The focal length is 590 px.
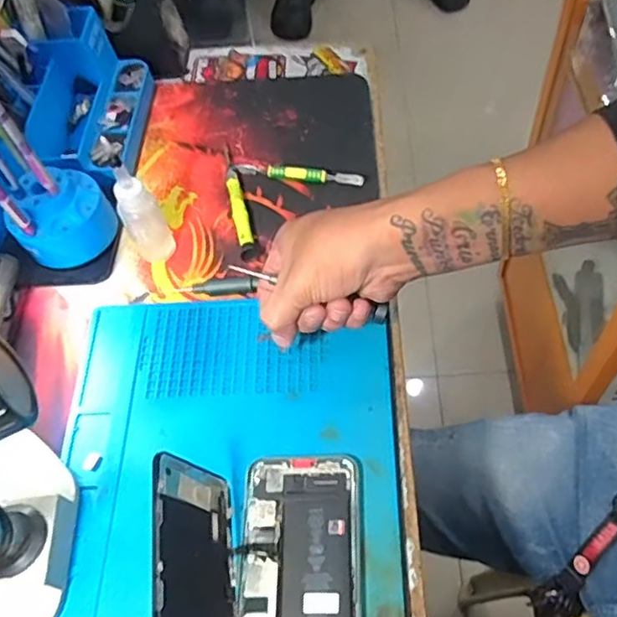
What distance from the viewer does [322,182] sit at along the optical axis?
1.792ft

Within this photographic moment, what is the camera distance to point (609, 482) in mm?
489

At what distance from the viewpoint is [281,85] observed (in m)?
0.64

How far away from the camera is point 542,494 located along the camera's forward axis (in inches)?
20.07

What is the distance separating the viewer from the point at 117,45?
0.64m

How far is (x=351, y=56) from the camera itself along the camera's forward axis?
2.155 feet

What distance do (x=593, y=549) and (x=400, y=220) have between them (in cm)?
35.1

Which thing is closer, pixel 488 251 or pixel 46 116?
pixel 488 251

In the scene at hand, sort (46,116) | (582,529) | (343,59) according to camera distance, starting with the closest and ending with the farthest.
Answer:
(582,529)
(46,116)
(343,59)

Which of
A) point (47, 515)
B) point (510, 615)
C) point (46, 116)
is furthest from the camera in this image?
point (510, 615)

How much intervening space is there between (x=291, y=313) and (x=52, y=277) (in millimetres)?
235

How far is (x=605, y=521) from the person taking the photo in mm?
474

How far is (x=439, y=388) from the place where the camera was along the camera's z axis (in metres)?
1.24

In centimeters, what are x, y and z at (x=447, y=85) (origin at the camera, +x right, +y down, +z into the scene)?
(41.6, -63.3, 178.5)

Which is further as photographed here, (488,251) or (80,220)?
(80,220)

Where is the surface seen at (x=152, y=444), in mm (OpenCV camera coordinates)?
(-108, 99, 426)

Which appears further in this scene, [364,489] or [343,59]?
[343,59]

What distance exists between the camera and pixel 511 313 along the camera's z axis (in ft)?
3.68

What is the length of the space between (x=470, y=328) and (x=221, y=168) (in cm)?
76.7

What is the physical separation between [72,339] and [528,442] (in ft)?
1.33

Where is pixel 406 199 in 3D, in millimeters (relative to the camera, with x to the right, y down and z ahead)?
(60, -62, 358)

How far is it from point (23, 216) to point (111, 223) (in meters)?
0.06

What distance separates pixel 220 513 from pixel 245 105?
41.3 centimetres
